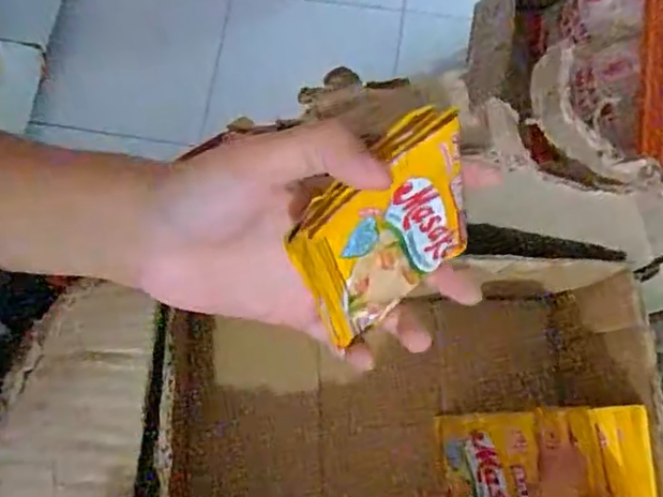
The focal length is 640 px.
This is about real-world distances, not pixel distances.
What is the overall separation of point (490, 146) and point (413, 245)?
0.07 m

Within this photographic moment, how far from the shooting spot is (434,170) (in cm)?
25.0

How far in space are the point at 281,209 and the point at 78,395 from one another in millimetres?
125

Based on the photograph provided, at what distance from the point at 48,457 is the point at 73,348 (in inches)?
1.94

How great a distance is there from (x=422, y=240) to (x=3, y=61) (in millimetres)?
930

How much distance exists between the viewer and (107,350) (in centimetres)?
28.8

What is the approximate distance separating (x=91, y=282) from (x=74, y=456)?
0.272 ft

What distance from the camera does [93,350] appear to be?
11.33 inches

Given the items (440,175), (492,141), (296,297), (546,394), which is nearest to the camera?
(440,175)

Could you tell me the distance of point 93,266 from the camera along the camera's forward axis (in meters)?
0.29

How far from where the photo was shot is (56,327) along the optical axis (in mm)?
299

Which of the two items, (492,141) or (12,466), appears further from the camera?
(492,141)

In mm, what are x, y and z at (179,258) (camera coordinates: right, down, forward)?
(-62, 4, 260)

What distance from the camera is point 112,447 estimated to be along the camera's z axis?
27.1cm

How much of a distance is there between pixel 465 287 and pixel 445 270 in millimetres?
14

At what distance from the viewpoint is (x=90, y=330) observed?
295 mm

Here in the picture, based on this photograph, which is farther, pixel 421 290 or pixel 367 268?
pixel 421 290

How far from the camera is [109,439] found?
0.27m

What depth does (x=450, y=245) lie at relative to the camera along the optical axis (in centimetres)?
29.4

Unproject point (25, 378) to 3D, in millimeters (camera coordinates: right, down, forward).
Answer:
(-137, 58, 282)

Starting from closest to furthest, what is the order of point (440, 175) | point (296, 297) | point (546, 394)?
point (440, 175) → point (296, 297) → point (546, 394)

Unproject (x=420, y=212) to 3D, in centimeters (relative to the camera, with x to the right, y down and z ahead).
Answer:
(3.6, -1.5, 26.2)
